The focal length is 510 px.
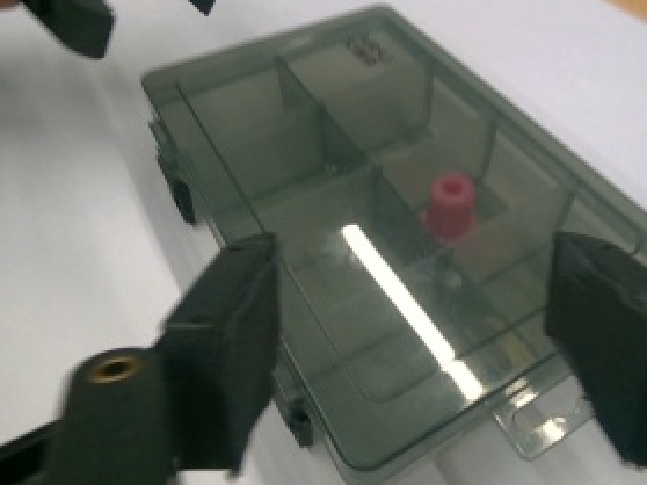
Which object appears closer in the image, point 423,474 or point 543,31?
point 423,474

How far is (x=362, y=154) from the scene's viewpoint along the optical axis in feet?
0.683

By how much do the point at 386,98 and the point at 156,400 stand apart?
209mm

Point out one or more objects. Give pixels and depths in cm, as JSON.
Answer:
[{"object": "box", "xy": [342, 145], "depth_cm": 22.3}]

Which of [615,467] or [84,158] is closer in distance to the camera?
[615,467]

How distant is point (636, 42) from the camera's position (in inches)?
12.01

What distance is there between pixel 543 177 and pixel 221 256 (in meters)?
0.157

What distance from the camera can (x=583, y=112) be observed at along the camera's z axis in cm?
27.0

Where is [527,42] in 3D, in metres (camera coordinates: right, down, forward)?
(0.133, -0.130, 0.316)

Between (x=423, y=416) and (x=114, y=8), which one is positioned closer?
(x=423, y=416)

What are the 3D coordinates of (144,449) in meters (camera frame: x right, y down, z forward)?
(-0.018, 0.022, 0.055)

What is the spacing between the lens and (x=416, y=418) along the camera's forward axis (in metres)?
0.131

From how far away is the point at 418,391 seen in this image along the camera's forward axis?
136 mm

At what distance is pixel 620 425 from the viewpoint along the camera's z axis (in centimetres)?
7.5

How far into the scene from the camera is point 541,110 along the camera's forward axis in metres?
0.274

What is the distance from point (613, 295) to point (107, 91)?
31.5 centimetres

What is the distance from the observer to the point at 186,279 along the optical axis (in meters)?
0.227

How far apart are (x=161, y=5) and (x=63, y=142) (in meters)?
0.148
